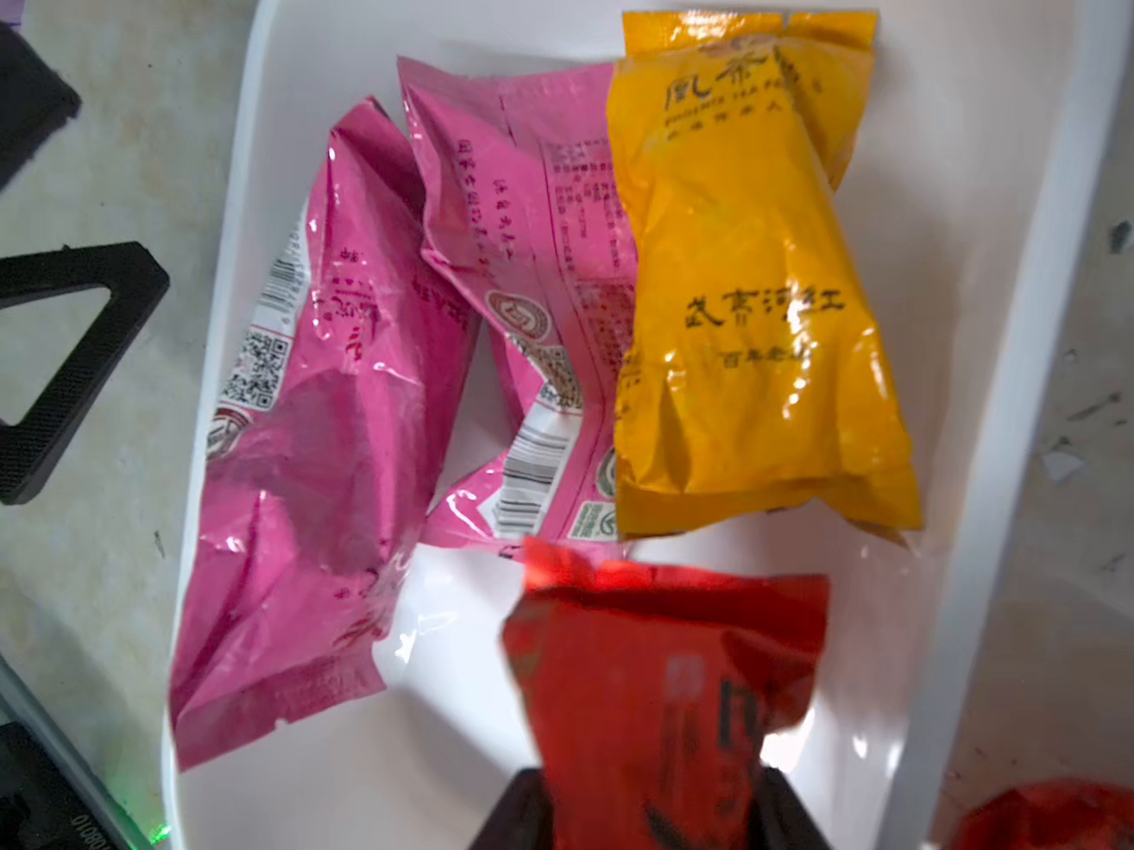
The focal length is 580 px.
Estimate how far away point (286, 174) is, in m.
0.13
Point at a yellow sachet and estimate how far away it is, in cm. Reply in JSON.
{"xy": [755, 398], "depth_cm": 9.7}
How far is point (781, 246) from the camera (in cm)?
9.5
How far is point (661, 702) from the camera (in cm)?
8.3
